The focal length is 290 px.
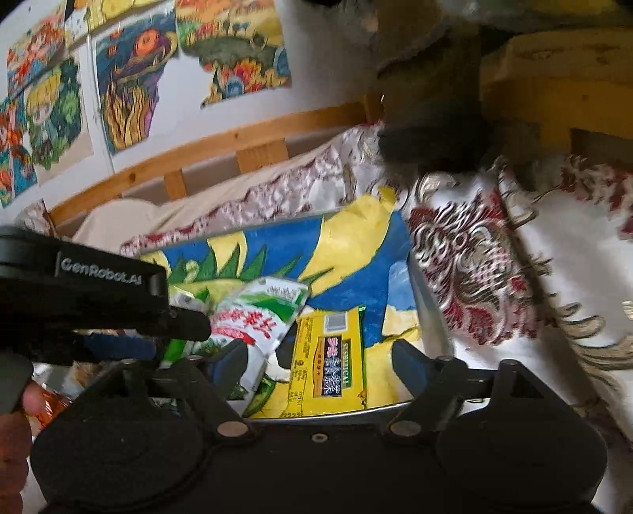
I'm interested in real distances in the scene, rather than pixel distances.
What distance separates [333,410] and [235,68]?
0.780 m

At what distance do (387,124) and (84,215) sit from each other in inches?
31.37

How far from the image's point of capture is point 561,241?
14.8 cm

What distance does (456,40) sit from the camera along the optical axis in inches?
9.05

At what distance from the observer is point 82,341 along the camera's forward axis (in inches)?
5.57

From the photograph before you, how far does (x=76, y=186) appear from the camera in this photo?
24.51 inches

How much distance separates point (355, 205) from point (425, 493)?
32.0 centimetres

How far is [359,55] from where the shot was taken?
618 mm

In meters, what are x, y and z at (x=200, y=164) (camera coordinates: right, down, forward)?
(-0.293, -0.264, 0.645)

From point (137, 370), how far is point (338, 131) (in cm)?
70.6

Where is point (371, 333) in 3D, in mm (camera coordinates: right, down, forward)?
(38, 46, 219)

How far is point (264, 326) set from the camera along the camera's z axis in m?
0.233

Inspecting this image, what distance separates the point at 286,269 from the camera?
32.6cm

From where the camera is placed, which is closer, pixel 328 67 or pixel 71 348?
pixel 71 348

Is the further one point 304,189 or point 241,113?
point 241,113

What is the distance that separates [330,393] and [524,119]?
368mm

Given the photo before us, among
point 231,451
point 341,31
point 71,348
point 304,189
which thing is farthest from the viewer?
point 341,31

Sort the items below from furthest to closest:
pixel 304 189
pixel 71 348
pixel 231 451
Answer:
pixel 304 189 > pixel 71 348 > pixel 231 451

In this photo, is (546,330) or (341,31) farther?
(341,31)

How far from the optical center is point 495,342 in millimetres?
176

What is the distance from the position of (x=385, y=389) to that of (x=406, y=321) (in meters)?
0.058

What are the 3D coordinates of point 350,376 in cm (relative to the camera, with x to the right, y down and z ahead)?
(1.9, 6.5, 17.7)

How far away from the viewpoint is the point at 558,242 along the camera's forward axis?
0.149 metres
